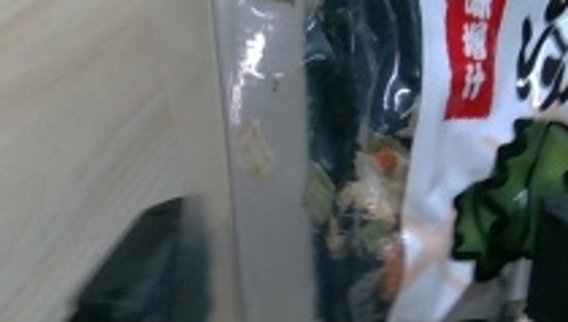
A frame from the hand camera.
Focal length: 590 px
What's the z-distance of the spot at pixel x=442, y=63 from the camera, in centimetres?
approx. 9.7 cm

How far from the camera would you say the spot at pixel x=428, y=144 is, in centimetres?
approx. 10.2 cm

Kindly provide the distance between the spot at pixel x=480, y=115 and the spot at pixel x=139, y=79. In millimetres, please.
approx. 131 mm

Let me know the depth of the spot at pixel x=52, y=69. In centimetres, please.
approx. 20.2 cm

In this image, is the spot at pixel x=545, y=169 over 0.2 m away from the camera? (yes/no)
no

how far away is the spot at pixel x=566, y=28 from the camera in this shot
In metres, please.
approx. 0.112 m

